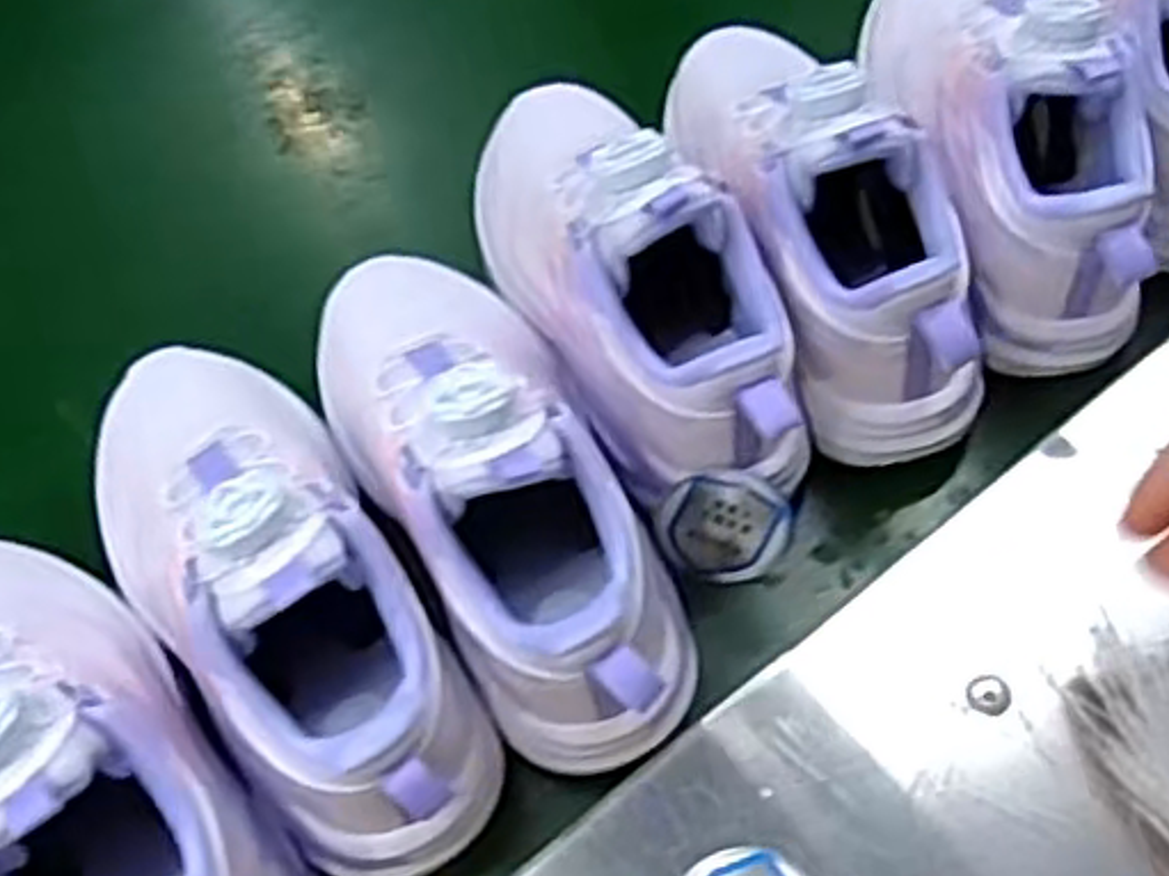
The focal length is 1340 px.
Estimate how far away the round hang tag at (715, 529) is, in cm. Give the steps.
Edge pixels: (653, 521), (793, 521)
Physical size parallel to the image plane ≈ 5.2 cm
Size in pixels = 793 - 653 = 140 px
Distance from the camera = focal length * physical size / size in pixels = 1340 * 5.2 / 140 = 49.8 cm
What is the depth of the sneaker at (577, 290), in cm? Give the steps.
Edge pixels: (511, 100), (793, 498)
Physical size parallel to the image plane ≈ 18.1 cm
Size in pixels = sqrt((793 - 511)^2 + (498 - 100)^2) = 488 px
Distance from the camera = focal length * physical size / size in pixels = 1340 * 18.1 / 488 = 49.7 cm
